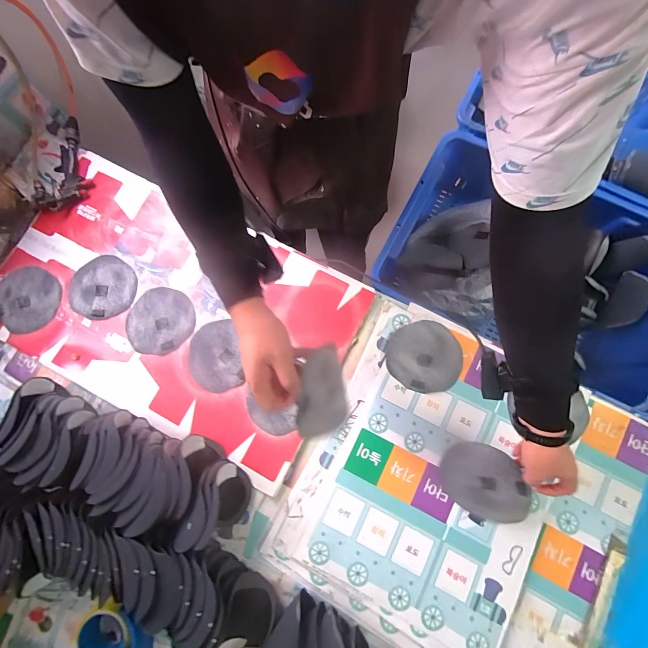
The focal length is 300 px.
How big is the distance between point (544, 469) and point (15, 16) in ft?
4.607

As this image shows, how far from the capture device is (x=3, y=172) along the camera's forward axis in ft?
2.440

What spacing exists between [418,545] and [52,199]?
110.7 cm

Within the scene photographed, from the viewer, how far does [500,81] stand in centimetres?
26.6

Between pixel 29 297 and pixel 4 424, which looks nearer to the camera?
pixel 4 424

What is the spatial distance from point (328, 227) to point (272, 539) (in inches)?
27.20

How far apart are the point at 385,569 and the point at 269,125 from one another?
2.590 ft

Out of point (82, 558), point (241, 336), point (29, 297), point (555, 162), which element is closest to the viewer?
point (555, 162)

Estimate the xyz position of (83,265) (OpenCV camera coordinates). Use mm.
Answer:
(-582, -141, 731)

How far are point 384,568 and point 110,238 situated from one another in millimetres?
907

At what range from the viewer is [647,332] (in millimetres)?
694

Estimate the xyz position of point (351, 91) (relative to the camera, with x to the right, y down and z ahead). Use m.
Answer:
(0.027, -0.232, 0.301)

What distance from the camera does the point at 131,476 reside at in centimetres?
51.9

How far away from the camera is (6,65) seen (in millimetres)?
722

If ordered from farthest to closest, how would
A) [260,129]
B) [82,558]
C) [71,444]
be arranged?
[71,444]
[82,558]
[260,129]

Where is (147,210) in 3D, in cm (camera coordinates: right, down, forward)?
(-42.3, -27.4, 72.5)

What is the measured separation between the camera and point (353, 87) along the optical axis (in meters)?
0.297

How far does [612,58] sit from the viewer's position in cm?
19.6

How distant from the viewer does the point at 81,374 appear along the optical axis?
652 millimetres

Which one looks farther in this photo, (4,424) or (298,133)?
(4,424)

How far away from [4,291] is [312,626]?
0.952 m

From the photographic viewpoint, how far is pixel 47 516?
1.746 feet
